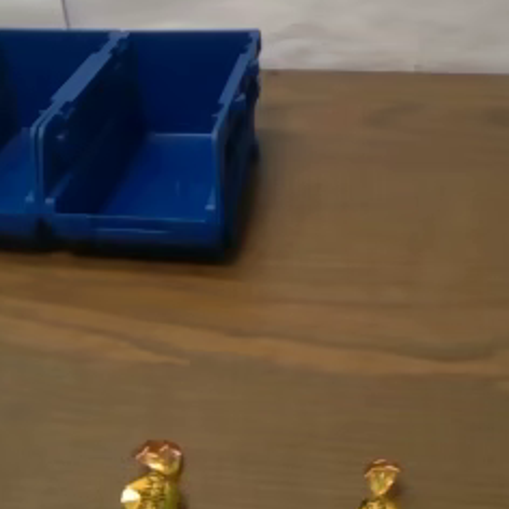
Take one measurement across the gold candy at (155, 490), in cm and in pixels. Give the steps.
Real size ≈ 2.1 cm
Opposite edges: (124, 489), (180, 491)
Apparent size = sqrt((180 - 124)^2 + (491 - 489)^2) = 56 px
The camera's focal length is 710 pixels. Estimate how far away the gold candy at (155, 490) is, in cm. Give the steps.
Distance from the camera = focal length * real size / apparent size = 710 * 2.1 / 56 = 26.6 cm
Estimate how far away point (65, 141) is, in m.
0.393
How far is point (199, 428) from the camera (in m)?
0.299
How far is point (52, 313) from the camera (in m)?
0.364
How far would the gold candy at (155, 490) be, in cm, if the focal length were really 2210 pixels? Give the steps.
Distance from the camera = focal length * real size / apparent size = 2210 * 2.1 / 56 = 82.9 cm
